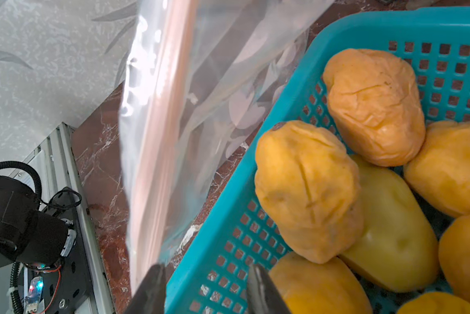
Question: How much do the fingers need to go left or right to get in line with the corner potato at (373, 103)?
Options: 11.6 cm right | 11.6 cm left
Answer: 11.6 cm right

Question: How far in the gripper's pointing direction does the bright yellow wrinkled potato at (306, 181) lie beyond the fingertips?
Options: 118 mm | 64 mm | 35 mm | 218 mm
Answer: 64 mm

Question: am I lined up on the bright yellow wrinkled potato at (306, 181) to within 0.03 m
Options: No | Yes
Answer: No

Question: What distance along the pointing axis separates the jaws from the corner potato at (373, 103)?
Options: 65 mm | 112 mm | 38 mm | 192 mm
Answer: 112 mm

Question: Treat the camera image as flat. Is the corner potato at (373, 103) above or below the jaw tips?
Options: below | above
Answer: above

